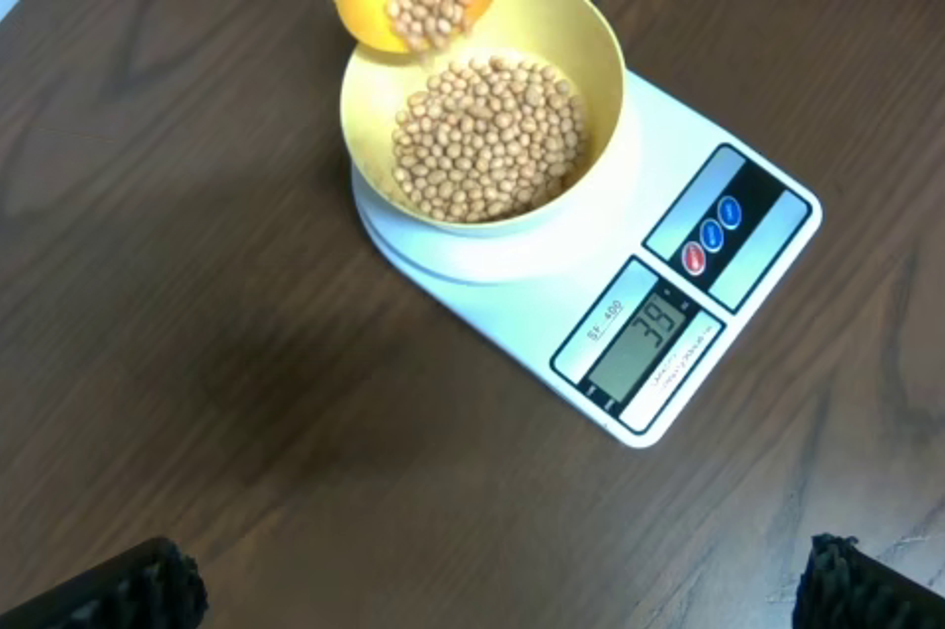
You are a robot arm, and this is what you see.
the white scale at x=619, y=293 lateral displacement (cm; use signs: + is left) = -6
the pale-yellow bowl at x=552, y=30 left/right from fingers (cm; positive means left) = -2
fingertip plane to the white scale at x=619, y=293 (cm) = 21
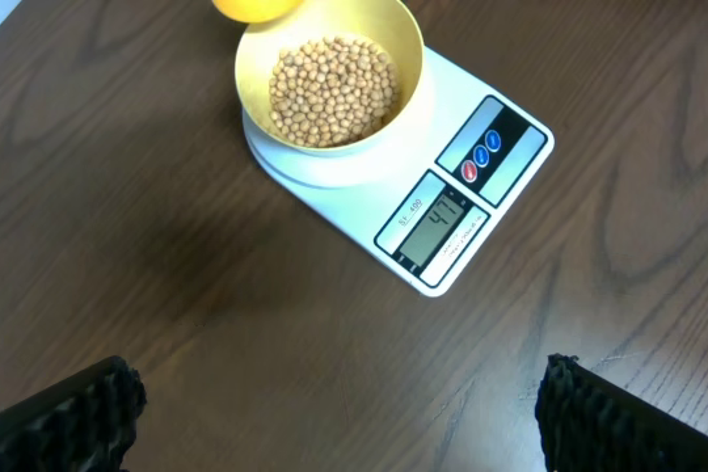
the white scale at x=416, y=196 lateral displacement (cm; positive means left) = -5
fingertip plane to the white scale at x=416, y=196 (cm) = 21
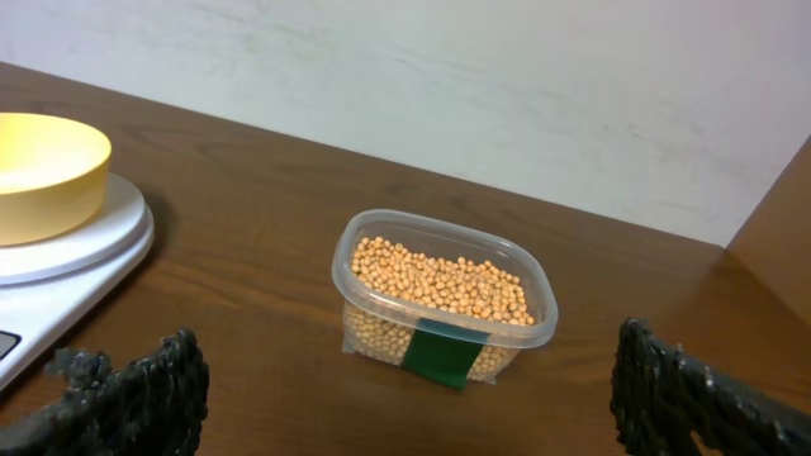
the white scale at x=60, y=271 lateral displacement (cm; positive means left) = 22
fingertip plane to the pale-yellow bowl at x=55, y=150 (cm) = 23
